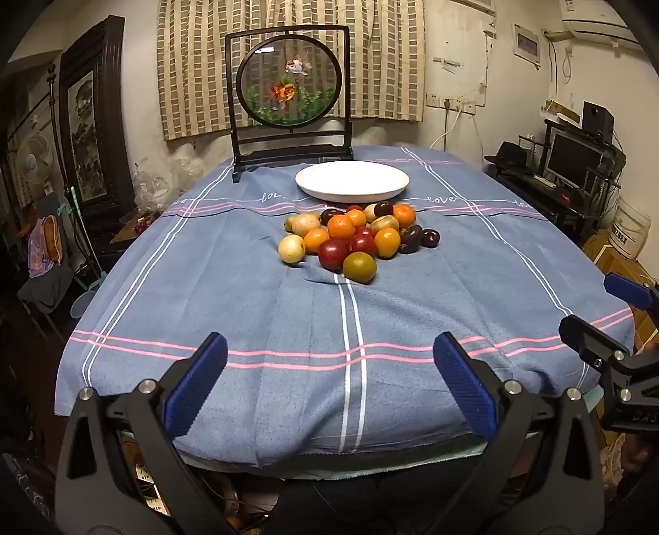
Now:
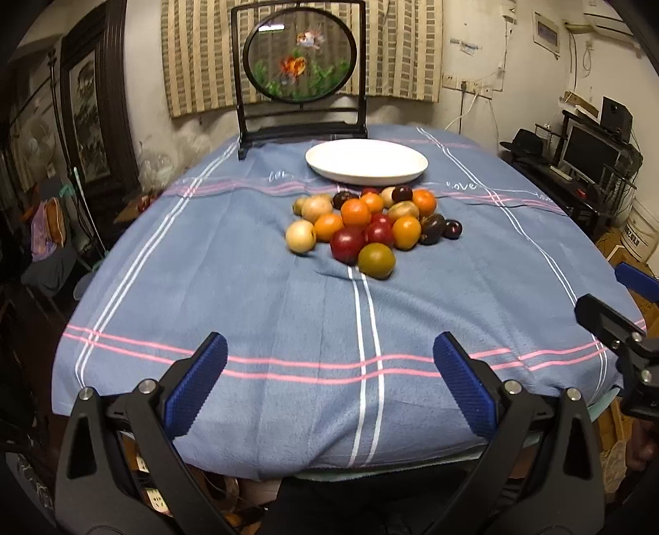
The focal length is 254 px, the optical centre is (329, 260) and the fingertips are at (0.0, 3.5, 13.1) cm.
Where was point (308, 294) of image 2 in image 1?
[299, 298]
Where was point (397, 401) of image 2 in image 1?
[379, 382]
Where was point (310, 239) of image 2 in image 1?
[300, 251]
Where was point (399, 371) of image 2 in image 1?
[379, 356]
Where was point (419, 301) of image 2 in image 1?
[398, 300]
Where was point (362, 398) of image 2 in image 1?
[347, 380]
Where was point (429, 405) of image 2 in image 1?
[409, 387]
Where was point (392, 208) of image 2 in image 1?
[374, 222]
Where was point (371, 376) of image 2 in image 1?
[355, 362]
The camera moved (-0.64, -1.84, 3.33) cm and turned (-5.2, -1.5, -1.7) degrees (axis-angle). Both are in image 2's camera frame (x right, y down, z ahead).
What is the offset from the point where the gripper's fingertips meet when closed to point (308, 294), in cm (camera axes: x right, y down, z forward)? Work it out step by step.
In image 1: (299, 298)
Lens distortion: small
Without the rotation = (299, 298) rotated by (5.2, 1.5, 1.7) degrees = (305, 274)
Disparity in y = 274 − 294 = -20 px
Pixels from centre = 274 − 260 = 14 px
Depth = (focal length × move down − pixels from centre × move ahead) / disparity = (254 × (-1.84) − 14 × 3.33) / (-20) = (-467.36 − 46.62) / (-20) = -513.98 / (-20) = 25.7 cm
Right of the camera = (x − centre x) × depth / focal length = (308 − 329) × 25.7 / 254 = -2.1 cm
Down from the camera = (y − centre y) × depth / focal length = (294 − 260) × 25.7 / 254 = 3.4 cm
Offset = (right, down, depth) − fingertips = (-2.1, 3.4, 25.7) − (0.0, 3.5, 13.1) = (-2.1, -0.1, 12.6) cm
Would closing now pinch that exact spot? no
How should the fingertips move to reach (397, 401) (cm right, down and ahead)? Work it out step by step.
In image 1: (379, 382)
Lens distortion: too large to triangulate
Estimated depth ≈ 15.3 cm
Right of the camera ≈ 4.8 cm
Down from the camera ≈ 9.9 cm
Offset = (right, down, depth) − fingertips = (4.8, 9.9, 15.3) − (0.0, 3.5, 13.1) = (4.8, 6.4, 2.2) cm
Would closing now pinch that exact spot? no
